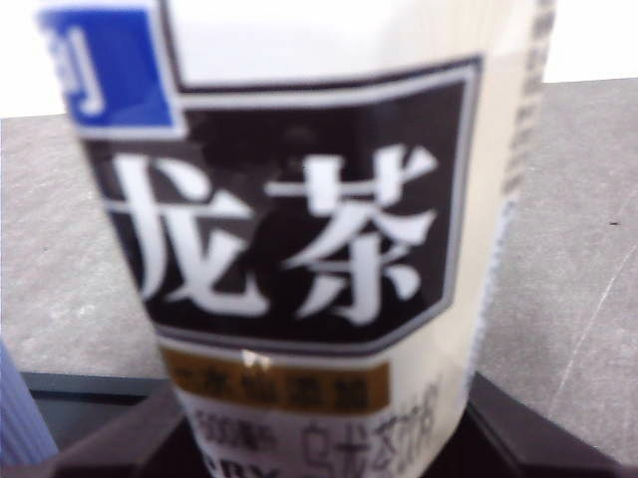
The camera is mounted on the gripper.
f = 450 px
Which object, point (337, 178) or point (517, 336), has more distance to the camera?
point (517, 336)
Can you tell if point (65, 267) is closer to the camera than point (237, 51)? Reply YES or NO.
NO
Give me the direct distance from point (593, 343) to the label at (299, 230). [inches] No need to be exact.
8
Give me the depth of the label at (299, 230). [inches] No need to be exact.
2
Point (593, 343) and point (351, 37): which of them is farther from the lens?
point (593, 343)
How far into the scene is point (55, 233), counting from the camera, in inches? No need to be exact.
14
How far from point (55, 233) is point (337, 178), in inches? No need to be exact.
14
What's the as-the-crow-flies distance from point (237, 51) to point (65, 267), in inches? No need to be exact.
12
